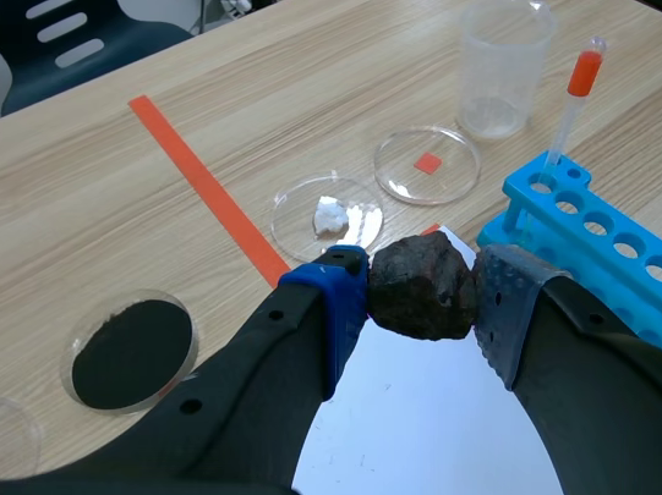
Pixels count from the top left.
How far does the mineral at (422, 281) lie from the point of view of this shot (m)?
About 0.129 m.
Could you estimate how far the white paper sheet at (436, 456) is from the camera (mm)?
About 288 mm.
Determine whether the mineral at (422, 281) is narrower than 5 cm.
Yes.
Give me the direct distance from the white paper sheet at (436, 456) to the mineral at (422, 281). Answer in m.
About 0.195 m.
